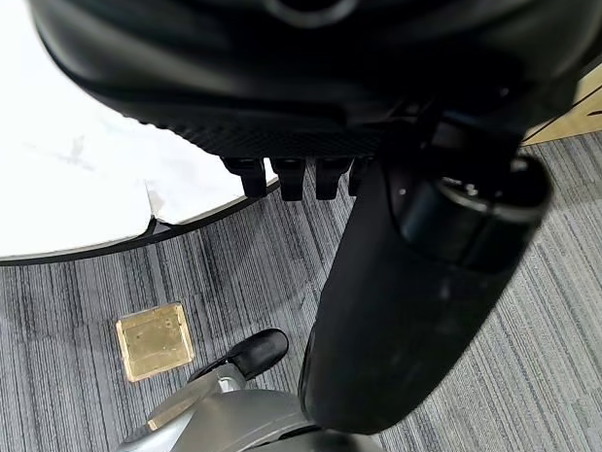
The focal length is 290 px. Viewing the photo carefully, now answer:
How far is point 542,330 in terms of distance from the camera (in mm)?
685

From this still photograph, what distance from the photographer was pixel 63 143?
30.1 centimetres

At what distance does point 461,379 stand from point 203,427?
65.1 centimetres

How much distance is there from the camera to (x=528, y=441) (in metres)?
0.599

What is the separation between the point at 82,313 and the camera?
23.71 inches

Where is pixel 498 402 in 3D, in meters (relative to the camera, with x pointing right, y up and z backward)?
(0.437, -0.392, -0.619)

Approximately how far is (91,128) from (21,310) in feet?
1.688

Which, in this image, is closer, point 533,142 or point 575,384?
point 575,384

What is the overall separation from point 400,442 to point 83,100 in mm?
755

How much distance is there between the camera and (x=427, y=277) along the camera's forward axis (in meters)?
0.048

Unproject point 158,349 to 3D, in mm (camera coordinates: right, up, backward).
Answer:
(-283, -245, -592)

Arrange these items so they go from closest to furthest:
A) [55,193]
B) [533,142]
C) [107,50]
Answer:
[107,50]
[55,193]
[533,142]

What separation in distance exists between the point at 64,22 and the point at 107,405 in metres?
0.715

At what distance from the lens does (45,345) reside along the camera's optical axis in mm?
582

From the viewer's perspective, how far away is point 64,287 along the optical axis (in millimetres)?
613

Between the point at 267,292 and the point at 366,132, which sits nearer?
the point at 366,132

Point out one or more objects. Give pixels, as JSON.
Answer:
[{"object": "small brass floor plate", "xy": [153, 340]}]

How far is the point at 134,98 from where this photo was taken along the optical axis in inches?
2.28
